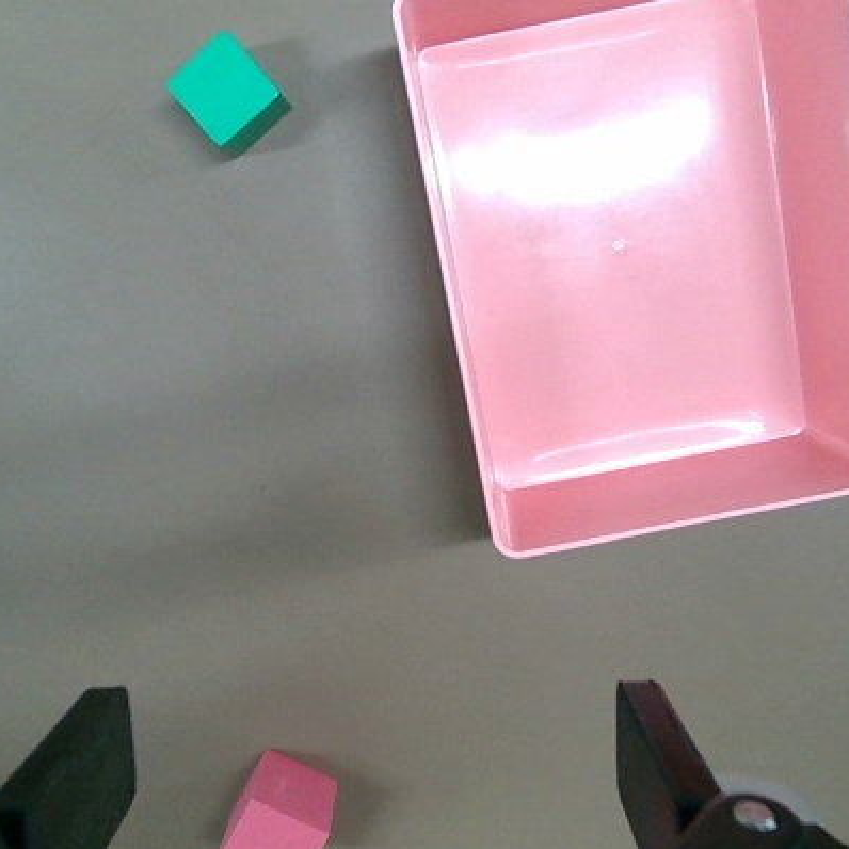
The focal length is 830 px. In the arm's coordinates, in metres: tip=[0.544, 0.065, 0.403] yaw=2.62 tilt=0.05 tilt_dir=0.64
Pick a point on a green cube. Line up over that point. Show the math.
Green cube: at (222, 88)
Spot straight below the gripper: (419, 386)
Error right in the picture: about -0.112 m
Error up in the picture: about 0.186 m
Picture right, in the arm's axes = (cos(yaw), sin(yaw)) = (cos(2.62), sin(2.62)) = (-0.867, 0.498)
Picture up, in the arm's axes = (-sin(yaw), cos(yaw)) = (-0.498, -0.867)
Move = error right * picture right + error up * picture up = -0.112 * (-0.867, 0.498) + 0.186 * (-0.498, -0.867) = (0.004, -0.217) m
Goal = tip + move = (0.544, 0.065) + (0.004, -0.217) = (0.548, -0.152) m
Distance to move = sqrt(0.004^2 + (-0.217)^2) = 0.217 m
Lined up already (within 0.02 m)? 0.217 >= 0.02, so no
